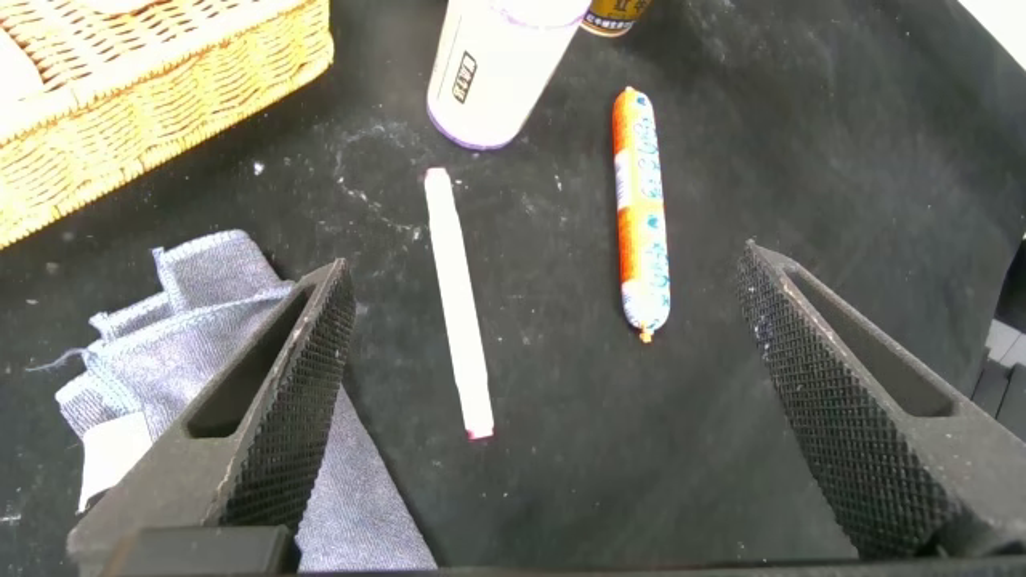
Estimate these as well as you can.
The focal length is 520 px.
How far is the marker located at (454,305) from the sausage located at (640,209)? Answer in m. About 0.130 meters.
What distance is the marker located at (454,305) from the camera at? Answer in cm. About 28.1 centimeters.
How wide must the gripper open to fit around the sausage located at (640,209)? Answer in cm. About 2.8 centimeters.
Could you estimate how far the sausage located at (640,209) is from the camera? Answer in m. About 0.318 meters.
